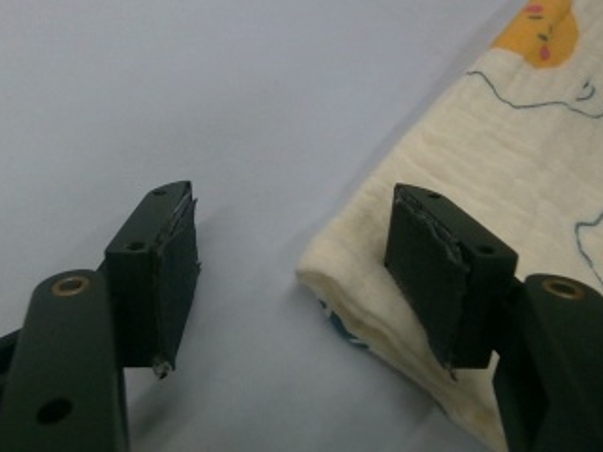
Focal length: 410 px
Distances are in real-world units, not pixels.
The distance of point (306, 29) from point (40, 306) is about 141 mm.
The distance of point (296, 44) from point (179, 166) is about 72 mm.
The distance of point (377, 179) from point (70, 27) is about 123 mm.
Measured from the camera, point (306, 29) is 163 mm away.
